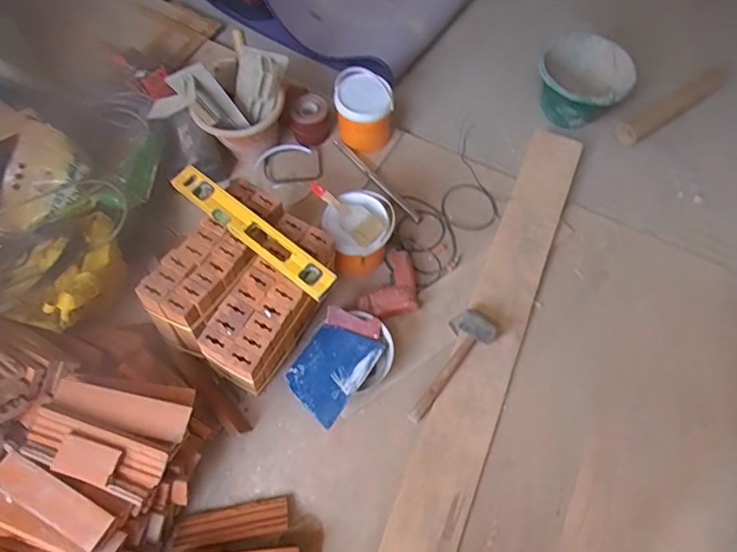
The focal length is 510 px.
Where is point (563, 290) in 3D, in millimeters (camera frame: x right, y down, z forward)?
(505, 39, 1298)

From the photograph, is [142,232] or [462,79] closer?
[142,232]

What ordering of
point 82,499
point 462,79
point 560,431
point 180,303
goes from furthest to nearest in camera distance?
point 462,79
point 560,431
point 180,303
point 82,499

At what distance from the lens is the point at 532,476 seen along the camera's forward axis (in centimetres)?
108.2

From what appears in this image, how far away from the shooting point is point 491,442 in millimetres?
1106

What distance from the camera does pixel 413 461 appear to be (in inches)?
43.33

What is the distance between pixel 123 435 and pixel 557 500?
0.869 metres

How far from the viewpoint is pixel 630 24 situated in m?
1.775

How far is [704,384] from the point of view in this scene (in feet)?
3.945

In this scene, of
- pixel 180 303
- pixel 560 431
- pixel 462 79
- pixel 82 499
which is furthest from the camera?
pixel 462 79

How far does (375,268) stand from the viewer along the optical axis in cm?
131.2

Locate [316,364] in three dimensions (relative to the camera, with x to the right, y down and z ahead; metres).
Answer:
(-0.113, 0.195, 1.120)

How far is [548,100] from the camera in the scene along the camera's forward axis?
1.442 metres

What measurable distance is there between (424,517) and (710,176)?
1377 mm

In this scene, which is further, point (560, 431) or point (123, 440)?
point (560, 431)

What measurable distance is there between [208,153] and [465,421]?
957 mm

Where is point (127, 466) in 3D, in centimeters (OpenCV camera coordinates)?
(-42.0, 33.3, 89.4)

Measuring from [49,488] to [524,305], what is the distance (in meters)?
1.047

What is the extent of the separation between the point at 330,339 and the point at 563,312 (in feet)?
1.951

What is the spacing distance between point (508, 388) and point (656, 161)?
839 mm

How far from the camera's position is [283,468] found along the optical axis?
43.24 inches

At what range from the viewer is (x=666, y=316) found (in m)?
1.301
